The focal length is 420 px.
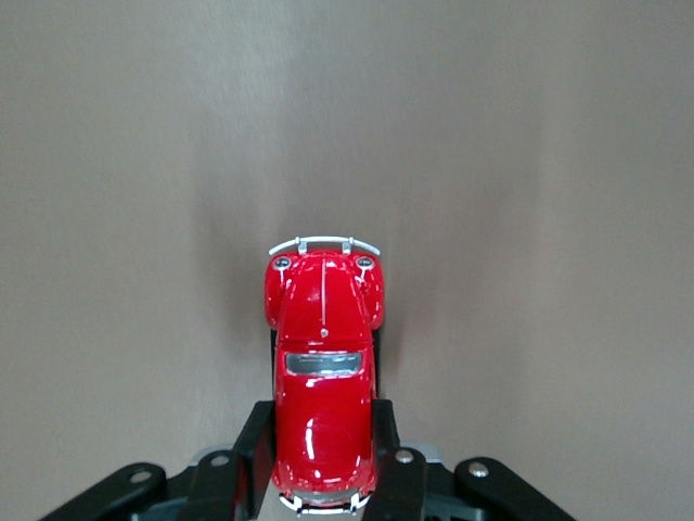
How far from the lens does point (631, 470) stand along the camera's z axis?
192 mm

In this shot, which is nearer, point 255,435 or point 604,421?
point 255,435

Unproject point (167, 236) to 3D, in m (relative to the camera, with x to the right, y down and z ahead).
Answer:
(-0.072, -0.012, 0.166)

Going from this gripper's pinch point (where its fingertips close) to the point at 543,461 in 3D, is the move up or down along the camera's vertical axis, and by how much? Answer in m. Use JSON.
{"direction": "down", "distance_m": 0.027}

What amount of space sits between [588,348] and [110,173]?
0.21 m

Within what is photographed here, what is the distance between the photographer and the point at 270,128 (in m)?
0.16

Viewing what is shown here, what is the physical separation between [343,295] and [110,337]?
0.10 metres

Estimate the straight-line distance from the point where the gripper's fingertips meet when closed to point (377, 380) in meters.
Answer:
0.03

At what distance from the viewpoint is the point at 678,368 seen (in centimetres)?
18.7

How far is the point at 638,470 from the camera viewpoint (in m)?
0.19

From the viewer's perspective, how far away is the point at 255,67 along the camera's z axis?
0.526 ft

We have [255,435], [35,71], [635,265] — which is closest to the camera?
[255,435]

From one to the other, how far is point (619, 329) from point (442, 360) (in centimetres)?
8.0

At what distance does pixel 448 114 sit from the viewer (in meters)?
0.17

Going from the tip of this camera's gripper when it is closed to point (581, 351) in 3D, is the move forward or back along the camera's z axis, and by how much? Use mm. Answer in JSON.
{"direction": "forward", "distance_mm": 19}

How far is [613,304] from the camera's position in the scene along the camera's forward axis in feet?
0.60

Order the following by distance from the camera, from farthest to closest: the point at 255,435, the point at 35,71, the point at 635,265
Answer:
the point at 635,265 → the point at 35,71 → the point at 255,435

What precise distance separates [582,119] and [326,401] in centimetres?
15.1

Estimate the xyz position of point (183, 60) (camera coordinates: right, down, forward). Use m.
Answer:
(-0.063, -0.078, 0.158)

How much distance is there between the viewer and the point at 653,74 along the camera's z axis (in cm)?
17.1

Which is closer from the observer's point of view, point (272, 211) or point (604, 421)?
point (272, 211)

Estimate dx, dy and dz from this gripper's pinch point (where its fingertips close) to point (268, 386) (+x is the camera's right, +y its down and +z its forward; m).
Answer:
(-0.024, -0.011, 0.012)

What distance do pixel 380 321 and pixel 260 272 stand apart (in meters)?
0.05

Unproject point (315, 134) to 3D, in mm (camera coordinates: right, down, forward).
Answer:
(-14, -51, 165)

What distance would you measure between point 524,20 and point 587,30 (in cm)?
2.6

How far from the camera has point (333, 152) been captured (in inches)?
6.53

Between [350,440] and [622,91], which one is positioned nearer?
[350,440]
